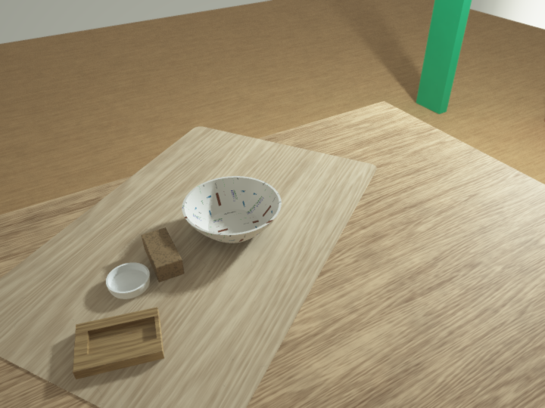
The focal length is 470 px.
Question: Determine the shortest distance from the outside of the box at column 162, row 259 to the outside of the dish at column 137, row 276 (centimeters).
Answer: 0.8

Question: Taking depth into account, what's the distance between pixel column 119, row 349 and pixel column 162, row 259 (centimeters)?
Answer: 15.0

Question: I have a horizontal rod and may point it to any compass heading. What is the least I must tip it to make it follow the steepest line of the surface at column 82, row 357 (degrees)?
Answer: 0

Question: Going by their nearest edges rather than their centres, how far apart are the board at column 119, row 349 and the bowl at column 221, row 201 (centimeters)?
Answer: 13.4

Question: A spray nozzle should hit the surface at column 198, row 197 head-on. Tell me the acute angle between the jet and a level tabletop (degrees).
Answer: 33

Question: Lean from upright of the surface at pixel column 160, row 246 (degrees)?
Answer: 90

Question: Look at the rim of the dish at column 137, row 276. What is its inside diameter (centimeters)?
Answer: 5.7

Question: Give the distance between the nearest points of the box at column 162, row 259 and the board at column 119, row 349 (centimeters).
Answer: 6.0

